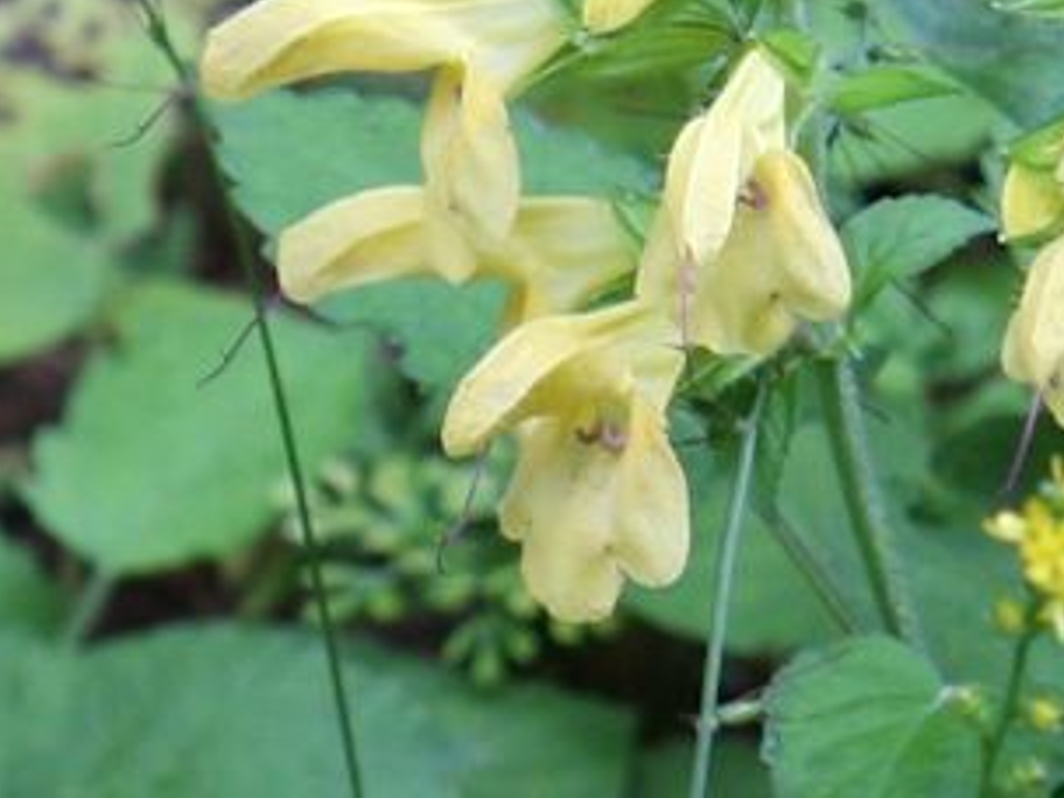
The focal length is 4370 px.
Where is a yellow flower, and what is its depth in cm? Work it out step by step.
Pixel: (411, 40)
Edge pixels: (257, 1), (509, 124)
Span in the image = √((509 − 257)² + (124 − 1)²) = 280 px
Real span ≈ 2.4 cm
Distance = focal length × real span ÷ span in the image = 4370 × 2.4 ÷ 280 = 37.5 cm
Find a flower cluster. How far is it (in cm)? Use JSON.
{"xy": [554, 253], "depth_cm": 37.9}
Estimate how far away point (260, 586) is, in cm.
58.3
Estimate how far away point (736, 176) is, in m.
0.35
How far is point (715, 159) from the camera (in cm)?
35.2
